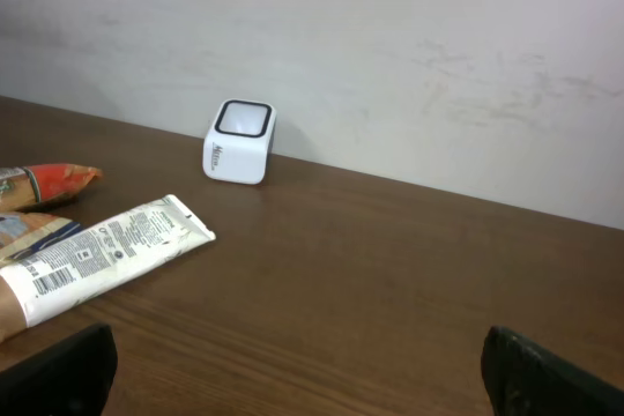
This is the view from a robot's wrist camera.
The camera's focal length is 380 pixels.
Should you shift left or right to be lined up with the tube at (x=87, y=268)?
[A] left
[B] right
[A] left
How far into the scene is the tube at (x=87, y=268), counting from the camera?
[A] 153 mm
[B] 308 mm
[B] 308 mm
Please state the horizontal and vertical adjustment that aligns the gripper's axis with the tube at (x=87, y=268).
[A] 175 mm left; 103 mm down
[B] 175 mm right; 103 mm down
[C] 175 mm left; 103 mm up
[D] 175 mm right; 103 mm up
[A] 175 mm left; 103 mm down
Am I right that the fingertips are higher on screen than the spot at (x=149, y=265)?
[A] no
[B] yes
[A] no
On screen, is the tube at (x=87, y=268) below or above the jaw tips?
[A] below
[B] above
[B] above
